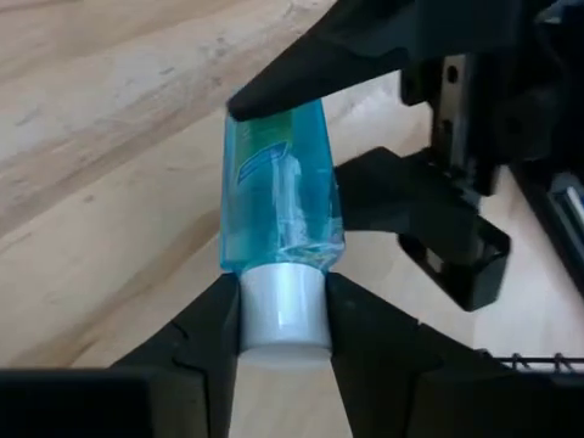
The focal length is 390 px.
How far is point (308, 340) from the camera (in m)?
0.086
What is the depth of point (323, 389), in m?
0.190
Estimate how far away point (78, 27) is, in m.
0.165
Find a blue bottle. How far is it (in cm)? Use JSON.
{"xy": [281, 219], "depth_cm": 10.2}
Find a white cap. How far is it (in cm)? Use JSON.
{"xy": [286, 340], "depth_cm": 8.5}
